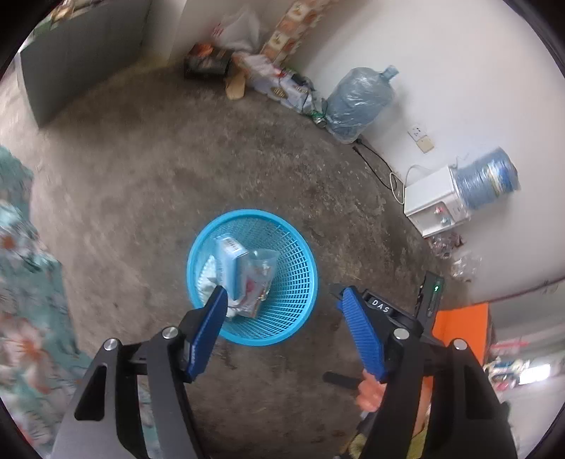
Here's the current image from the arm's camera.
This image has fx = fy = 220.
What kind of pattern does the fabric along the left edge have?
It has a floral-looking print with reddish and pale patches on a teal background.
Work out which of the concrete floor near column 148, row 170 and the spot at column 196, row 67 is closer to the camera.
the concrete floor near column 148, row 170
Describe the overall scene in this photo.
The camera looks down at a grey floor in an indoor room, where a round blue tub holds a small box and some plastic packaging. Patterned fabric is on the left, while bottles and assorted items sit along a white wall on the right. Dark gripper fingers with blue tips reach in from the bottom.
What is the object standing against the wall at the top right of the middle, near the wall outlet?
A large clear blue water jug
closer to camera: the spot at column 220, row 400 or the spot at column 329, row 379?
the spot at column 220, row 400
